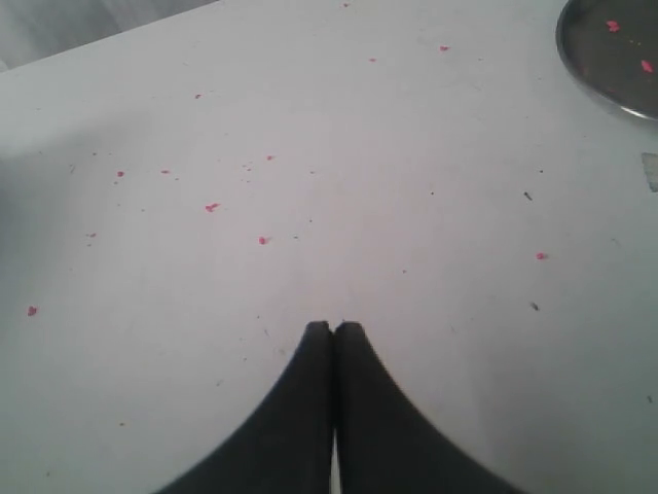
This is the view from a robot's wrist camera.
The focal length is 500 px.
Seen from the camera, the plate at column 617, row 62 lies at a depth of 34.9 cm.
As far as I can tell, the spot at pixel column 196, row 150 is 43.3 cm from the camera.
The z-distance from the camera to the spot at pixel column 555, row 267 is 26.7 cm.
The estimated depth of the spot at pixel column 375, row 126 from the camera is 38.9 cm.
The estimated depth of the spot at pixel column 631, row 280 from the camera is 25.1 cm.
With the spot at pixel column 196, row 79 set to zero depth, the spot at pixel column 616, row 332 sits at -29.0 cm.
